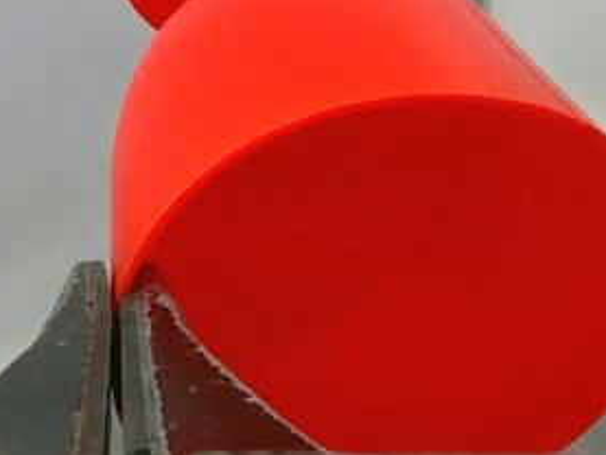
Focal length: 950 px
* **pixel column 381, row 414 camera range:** 7 inches
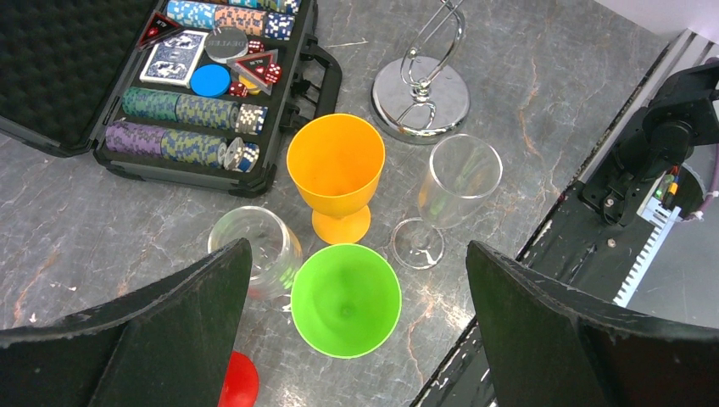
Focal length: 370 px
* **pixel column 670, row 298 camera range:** 18 inches
